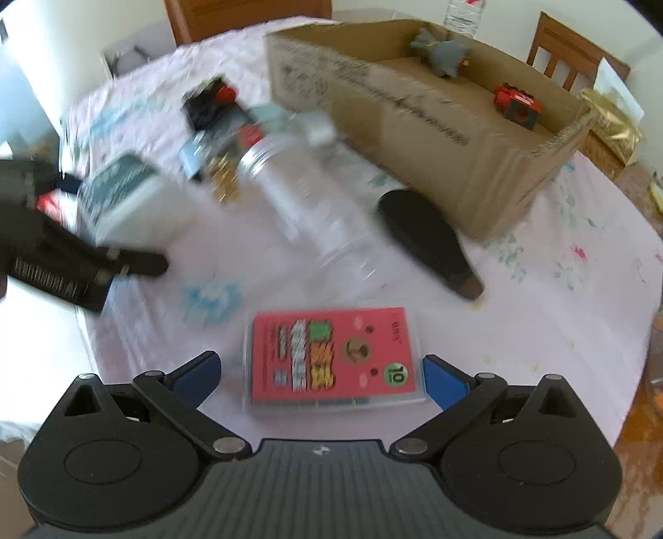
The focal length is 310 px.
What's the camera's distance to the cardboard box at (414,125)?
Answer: 160 mm
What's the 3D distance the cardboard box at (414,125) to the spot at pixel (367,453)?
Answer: 173 mm
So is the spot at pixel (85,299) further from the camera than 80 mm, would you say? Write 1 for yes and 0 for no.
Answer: 1
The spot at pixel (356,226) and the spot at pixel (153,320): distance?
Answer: 125 mm
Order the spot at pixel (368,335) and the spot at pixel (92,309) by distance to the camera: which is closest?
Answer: the spot at pixel (92,309)
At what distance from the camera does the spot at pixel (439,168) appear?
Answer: 166 mm
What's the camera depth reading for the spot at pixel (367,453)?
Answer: 54 mm
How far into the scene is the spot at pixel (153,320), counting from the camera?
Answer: 160 mm
